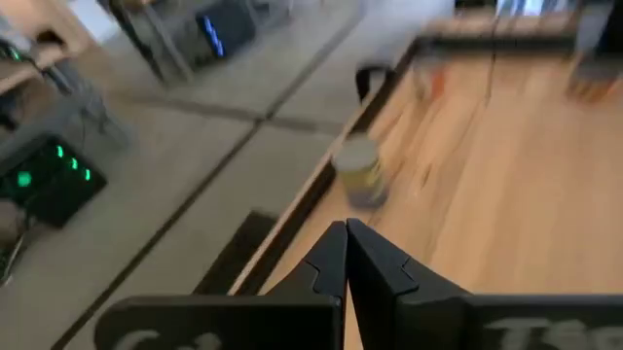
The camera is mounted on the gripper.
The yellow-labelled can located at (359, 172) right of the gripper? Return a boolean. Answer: True
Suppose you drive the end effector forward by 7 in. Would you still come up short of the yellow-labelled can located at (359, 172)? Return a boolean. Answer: True
